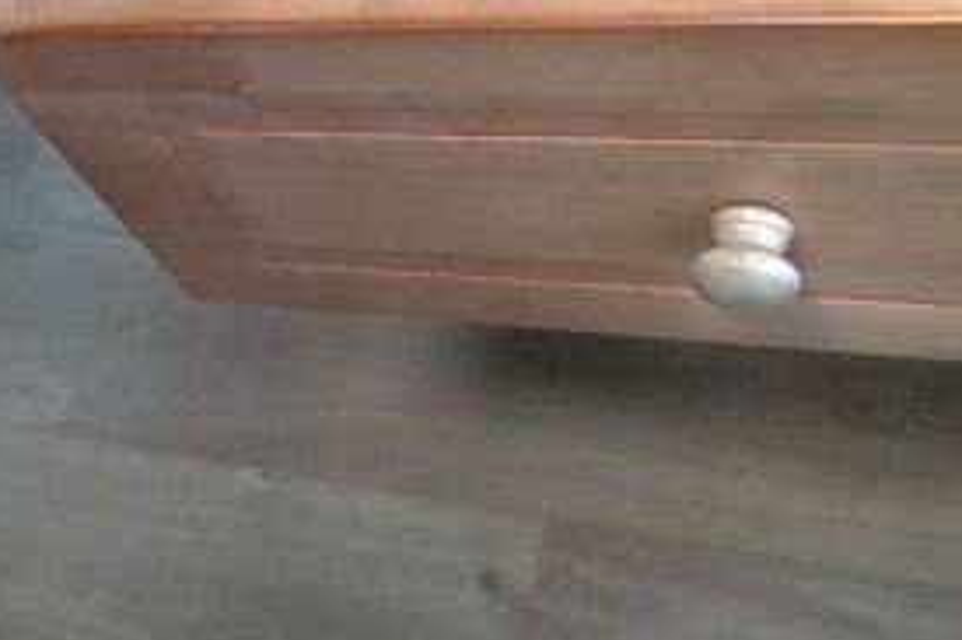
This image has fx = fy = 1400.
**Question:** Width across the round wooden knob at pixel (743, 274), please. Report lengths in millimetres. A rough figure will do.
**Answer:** 19 millimetres

